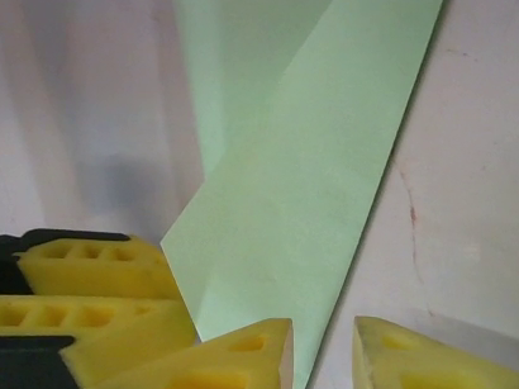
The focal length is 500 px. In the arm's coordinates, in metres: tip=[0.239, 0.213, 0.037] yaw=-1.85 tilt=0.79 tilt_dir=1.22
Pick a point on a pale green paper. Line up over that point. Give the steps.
Pale green paper: pixel (261, 246)
Spot straight below the gripper: (409, 281)
Gap right in the picture ≈ -0.039 m
Gap up in the picture ≈ -0.004 m
Picture right, in the arm's axes = (cos(yaw), sin(yaw)) = (cos(-1.85), sin(-1.85)) = (-0.276, -0.961)
Picture up, in the arm's axes = (-sin(yaw), cos(yaw)) = (0.961, -0.276)
Move = gap right × picture right + gap up × picture up = -0.039 × (-0.276, -0.961) + (-0.004) × (0.961, -0.276) = (0.007, 0.039) m
Goal = tip + move = (0.239, 0.213) + (0.007, 0.039) = (0.246, 0.252) m
Distance to move = √(0.007² + 0.039²) = 0.040 m
Already lined up (within 0.02 m)? 0.040 ≥ 0.02, so no
